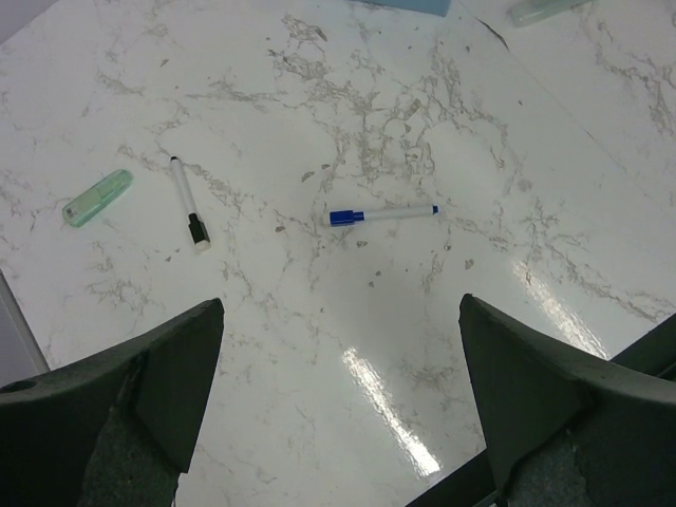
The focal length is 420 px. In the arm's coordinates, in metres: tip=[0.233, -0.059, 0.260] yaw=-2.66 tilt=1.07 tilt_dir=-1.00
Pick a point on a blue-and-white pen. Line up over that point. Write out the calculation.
Blue-and-white pen: at (381, 214)
Where the gripper would land: (387, 323)
Offset right in the picture ≈ -0.003 m
Offset up in the picture ≈ 0.104 m
Picture right, in the arm's axes = (cos(yaw), sin(yaw)) = (cos(-2.66), sin(-2.66)) = (-0.886, -0.463)
Picture up, in the arm's axes = (-sin(yaw), cos(yaw)) = (0.463, -0.886)
Move = offset right × picture right + offset up × picture up = -0.003 × (-0.886, -0.463) + 0.104 × (0.463, -0.886) = (0.051, -0.091) m
Target = tip + move = (0.233, -0.059) + (0.051, -0.091) = (0.284, -0.150) m
Length of the move = √(0.051² + (-0.091)²) = 0.104 m
Lined up to begin with (within 0.02 m)? 0.104 ≥ 0.02, so no
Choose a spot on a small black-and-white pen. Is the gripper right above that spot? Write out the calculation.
Small black-and-white pen: at (187, 202)
Where the gripper would land: (387, 323)
Offset right in the picture ≈ -0.210 m
Offset up in the picture ≈ 0.130 m
Picture right, in the arm's axes = (cos(yaw), sin(yaw)) = (cos(-2.66), sin(-2.66)) = (-0.886, -0.463)
Picture up, in the arm's axes = (-sin(yaw), cos(yaw)) = (0.463, -0.886)
Move = offset right × picture right + offset up × picture up = -0.210 × (-0.886, -0.463) + 0.130 × (0.463, -0.886) = (0.246, -0.018) m
Target = tip + move = (0.233, -0.059) + (0.246, -0.018) = (0.479, -0.077) m
Length of the move = √(0.246² + (-0.018)²) = 0.247 m
Lined up (within 0.02 m)? 0.247 ≥ 0.02, so no
